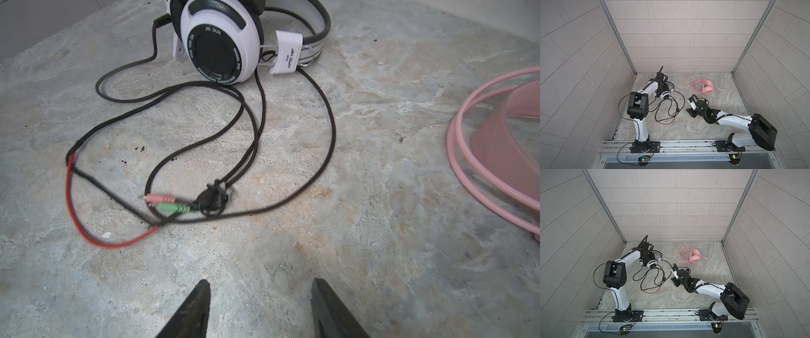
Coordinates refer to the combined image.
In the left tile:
### How much space is there between your fingertips and the plugs @ (x=166, y=206) in m?
About 0.153 meters straight-line.

